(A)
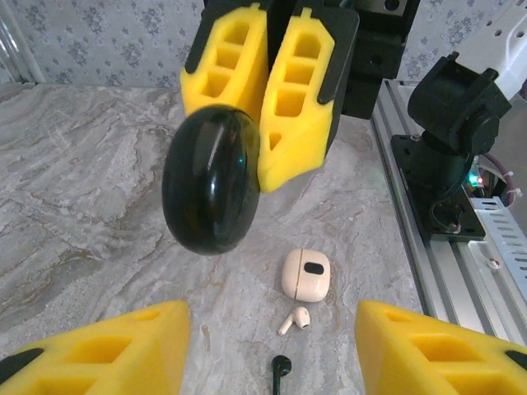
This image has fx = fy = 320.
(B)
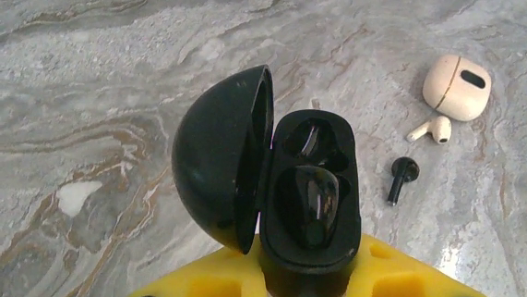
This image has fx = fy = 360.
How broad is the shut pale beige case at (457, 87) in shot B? 1.8 in
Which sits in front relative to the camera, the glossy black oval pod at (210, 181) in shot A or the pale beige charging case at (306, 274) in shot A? the glossy black oval pod
